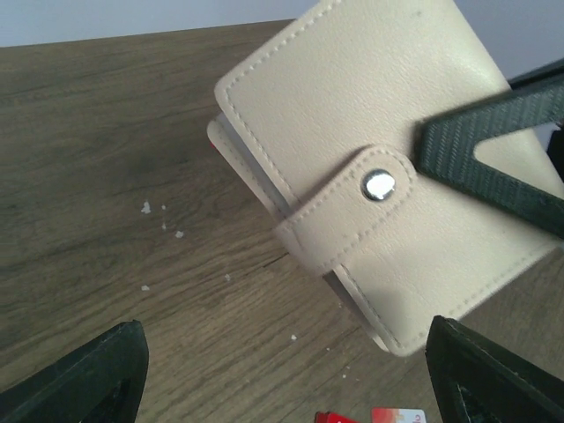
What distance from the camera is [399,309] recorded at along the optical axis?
0.370 feet

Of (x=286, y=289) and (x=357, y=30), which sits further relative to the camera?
(x=286, y=289)

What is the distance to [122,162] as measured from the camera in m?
0.38

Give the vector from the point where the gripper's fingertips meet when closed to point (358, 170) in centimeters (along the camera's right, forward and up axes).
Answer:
(2.1, 0.7, 4.8)

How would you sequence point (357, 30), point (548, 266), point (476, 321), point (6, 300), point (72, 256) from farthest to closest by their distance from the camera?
1. point (548, 266)
2. point (476, 321)
3. point (72, 256)
4. point (6, 300)
5. point (357, 30)

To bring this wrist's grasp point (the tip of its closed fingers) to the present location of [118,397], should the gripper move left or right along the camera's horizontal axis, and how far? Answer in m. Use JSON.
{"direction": "left", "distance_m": 0.041}

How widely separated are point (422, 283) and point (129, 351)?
0.288 ft

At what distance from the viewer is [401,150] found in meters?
0.10

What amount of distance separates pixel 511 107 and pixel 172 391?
29.2 centimetres

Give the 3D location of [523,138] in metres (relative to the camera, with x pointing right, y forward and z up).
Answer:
(0.070, 0.101, 0.022)

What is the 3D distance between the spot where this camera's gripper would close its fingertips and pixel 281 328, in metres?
0.24

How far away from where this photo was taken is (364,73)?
100mm

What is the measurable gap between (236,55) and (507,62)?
42.3cm

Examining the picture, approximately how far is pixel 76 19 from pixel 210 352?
454mm

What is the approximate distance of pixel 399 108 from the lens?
0.333 feet

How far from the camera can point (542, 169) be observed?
103 millimetres

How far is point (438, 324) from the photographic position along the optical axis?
8.9 centimetres

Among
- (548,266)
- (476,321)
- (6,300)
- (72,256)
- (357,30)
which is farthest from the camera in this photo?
(548,266)

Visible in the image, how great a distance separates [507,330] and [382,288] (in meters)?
0.38

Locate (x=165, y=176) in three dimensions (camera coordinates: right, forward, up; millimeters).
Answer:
(-134, 383, 42)

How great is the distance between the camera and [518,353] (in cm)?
38.7

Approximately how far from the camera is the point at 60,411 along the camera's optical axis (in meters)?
0.06

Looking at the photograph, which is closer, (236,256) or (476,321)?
(236,256)

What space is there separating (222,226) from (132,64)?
0.907ft

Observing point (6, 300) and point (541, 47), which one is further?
point (541, 47)

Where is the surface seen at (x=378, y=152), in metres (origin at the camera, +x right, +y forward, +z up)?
(0.027, 0.102, 0.018)

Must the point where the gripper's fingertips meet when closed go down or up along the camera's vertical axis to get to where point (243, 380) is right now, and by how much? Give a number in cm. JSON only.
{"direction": "down", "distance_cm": 10.7}
